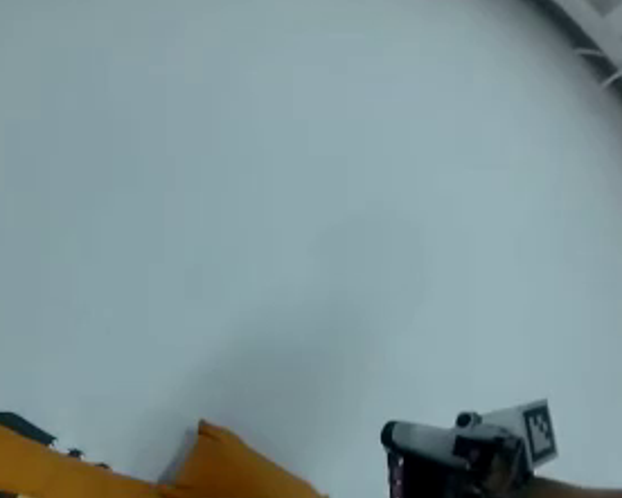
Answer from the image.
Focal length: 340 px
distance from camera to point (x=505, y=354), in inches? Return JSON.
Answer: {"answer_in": 32.3}
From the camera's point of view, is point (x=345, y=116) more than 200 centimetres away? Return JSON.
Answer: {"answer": false}
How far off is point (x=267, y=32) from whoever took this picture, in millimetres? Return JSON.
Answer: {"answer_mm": 799}
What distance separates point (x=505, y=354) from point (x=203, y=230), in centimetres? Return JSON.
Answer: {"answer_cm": 78.0}
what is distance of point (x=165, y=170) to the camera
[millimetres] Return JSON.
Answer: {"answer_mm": 663}
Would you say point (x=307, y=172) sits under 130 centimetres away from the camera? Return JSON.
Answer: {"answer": true}
